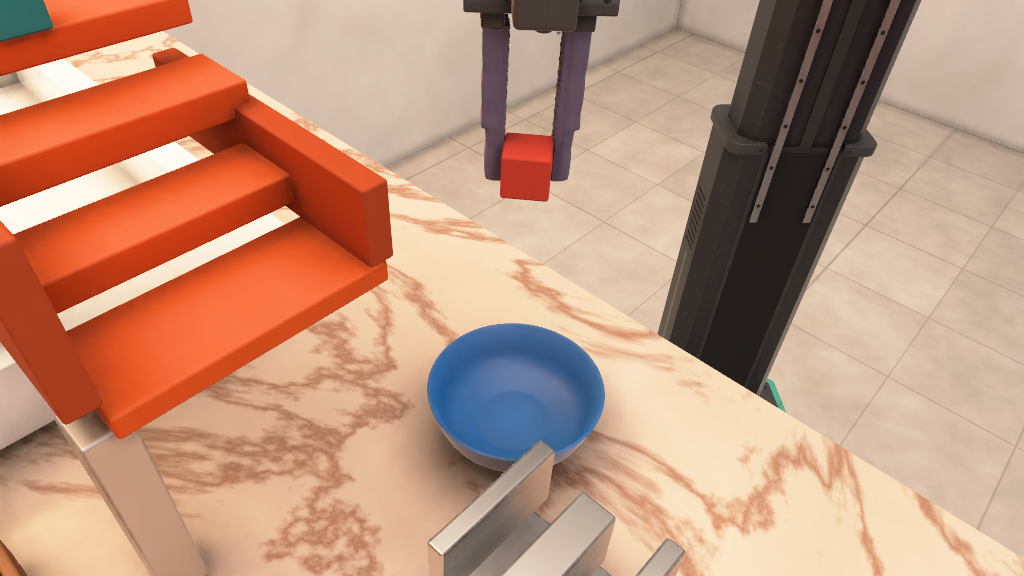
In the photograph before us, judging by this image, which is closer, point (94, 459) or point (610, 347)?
point (94, 459)

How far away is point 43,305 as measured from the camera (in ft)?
0.880

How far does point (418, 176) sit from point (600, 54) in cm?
114.8

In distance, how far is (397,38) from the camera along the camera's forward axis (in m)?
2.168

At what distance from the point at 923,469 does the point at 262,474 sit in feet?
5.199

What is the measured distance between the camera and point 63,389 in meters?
0.292

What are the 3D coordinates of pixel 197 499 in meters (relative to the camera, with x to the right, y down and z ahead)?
(-0.208, 0.140, 0.472)

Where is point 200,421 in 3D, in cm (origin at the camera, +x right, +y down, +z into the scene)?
(-22.6, 9.7, 51.9)

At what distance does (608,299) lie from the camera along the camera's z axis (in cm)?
197.0

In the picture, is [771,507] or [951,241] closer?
[771,507]

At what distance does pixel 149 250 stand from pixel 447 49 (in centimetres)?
212.2

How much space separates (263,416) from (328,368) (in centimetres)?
6.2

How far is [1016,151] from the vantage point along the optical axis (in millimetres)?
2690

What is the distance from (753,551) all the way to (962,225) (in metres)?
2.293

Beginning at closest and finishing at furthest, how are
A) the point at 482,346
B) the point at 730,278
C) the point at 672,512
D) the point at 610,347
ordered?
the point at 672,512 → the point at 482,346 → the point at 610,347 → the point at 730,278

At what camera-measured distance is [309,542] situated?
45.4 centimetres

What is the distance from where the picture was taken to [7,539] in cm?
44.6

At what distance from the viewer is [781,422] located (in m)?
0.543

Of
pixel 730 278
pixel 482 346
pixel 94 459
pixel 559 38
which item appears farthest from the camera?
pixel 559 38

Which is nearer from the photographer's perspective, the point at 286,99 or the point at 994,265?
the point at 286,99

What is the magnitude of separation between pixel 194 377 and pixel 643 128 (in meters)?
2.513

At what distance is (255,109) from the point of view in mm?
422

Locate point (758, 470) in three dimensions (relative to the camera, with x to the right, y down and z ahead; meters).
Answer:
(0.176, 0.130, 0.510)
